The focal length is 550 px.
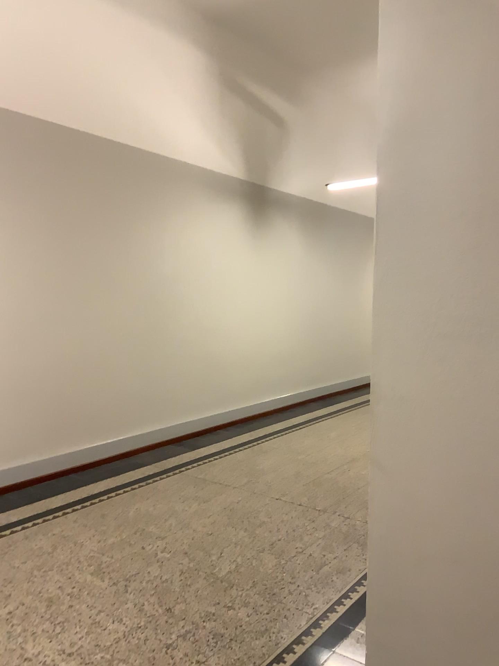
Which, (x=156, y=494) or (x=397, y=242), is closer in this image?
(x=397, y=242)

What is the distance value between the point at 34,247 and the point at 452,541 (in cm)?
401

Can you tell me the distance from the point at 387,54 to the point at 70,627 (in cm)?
267

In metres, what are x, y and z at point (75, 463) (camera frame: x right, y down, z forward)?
(-1.52, 1.21, 4.87)

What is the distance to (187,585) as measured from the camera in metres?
2.94

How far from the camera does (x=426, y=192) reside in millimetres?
1441

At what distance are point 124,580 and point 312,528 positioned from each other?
1294 mm

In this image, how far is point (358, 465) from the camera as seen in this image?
196 inches

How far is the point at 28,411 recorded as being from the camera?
4523mm

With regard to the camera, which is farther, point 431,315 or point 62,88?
point 62,88

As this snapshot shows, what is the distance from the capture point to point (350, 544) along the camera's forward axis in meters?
3.47

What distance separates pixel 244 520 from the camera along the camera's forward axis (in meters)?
3.80

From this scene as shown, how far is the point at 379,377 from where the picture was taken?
60.1 inches

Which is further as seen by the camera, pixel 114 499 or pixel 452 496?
pixel 114 499

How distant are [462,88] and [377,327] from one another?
0.64m

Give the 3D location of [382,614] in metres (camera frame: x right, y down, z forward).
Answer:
(0.38, 0.81, 1.56)

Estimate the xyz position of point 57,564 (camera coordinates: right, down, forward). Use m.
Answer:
(-1.09, 1.36, 3.15)

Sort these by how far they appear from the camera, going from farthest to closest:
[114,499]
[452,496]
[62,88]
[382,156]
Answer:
[62,88] > [114,499] > [382,156] > [452,496]

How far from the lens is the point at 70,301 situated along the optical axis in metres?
4.85

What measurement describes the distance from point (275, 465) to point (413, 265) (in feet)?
12.5

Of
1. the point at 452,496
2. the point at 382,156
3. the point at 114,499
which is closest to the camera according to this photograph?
the point at 452,496

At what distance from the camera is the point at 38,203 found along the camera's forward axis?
4.55m

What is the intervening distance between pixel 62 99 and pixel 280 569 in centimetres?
407
